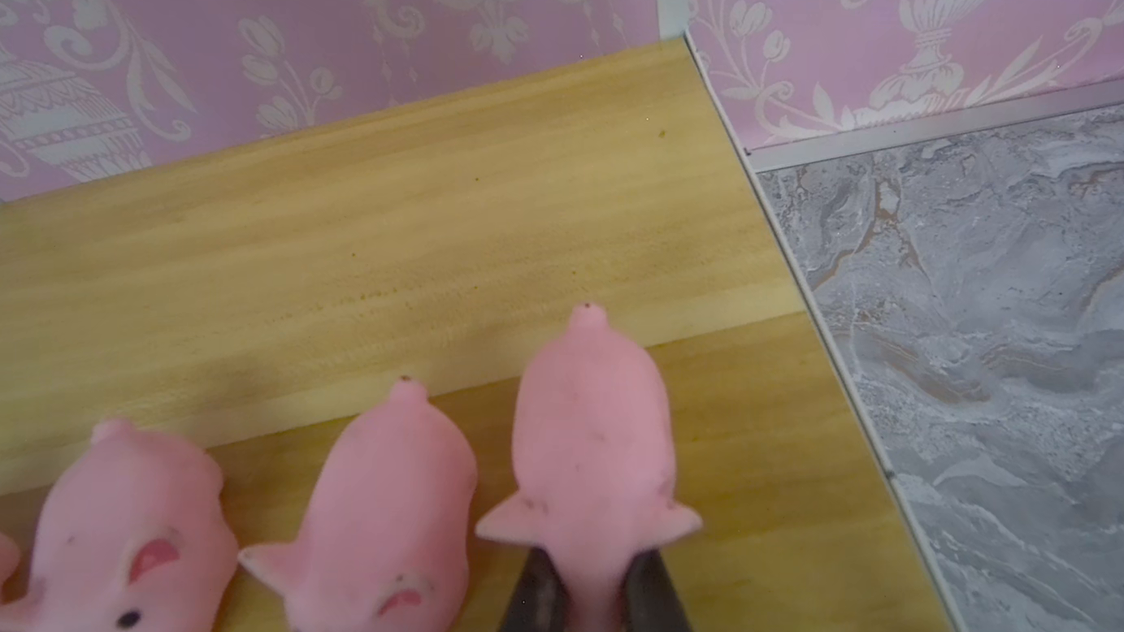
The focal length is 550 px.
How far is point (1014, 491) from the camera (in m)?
0.246
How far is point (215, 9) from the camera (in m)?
0.304
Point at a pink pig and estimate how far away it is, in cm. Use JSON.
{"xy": [132, 543], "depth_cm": 9.7}
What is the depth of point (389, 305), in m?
0.154
